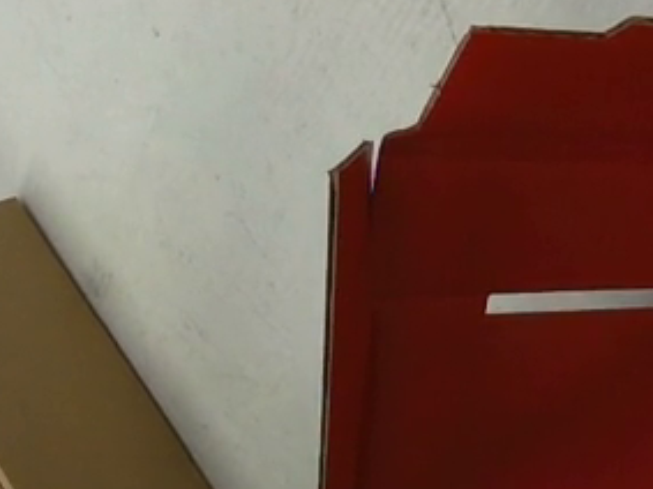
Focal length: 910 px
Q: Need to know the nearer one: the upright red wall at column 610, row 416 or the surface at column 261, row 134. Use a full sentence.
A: Of the upright red wall at column 610, row 416 and the surface at column 261, row 134, the shallower in depth is the upright red wall at column 610, row 416.
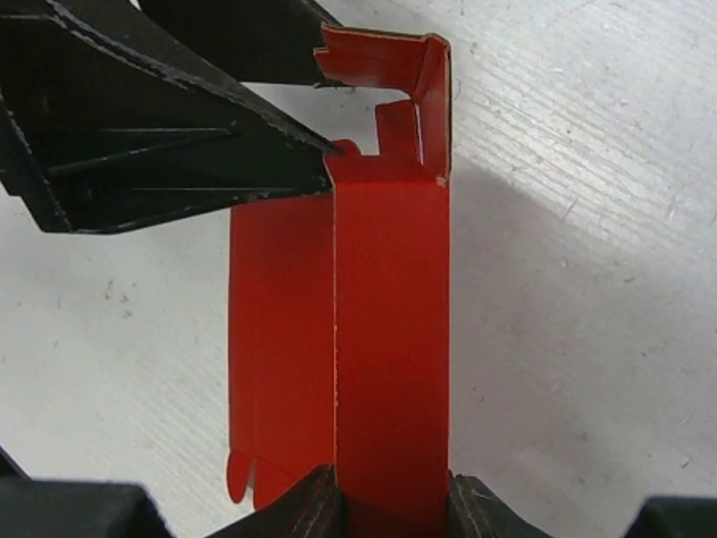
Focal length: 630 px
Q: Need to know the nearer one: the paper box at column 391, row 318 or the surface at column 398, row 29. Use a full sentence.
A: Of the paper box at column 391, row 318 and the surface at column 398, row 29, the shallower in depth is the paper box at column 391, row 318.
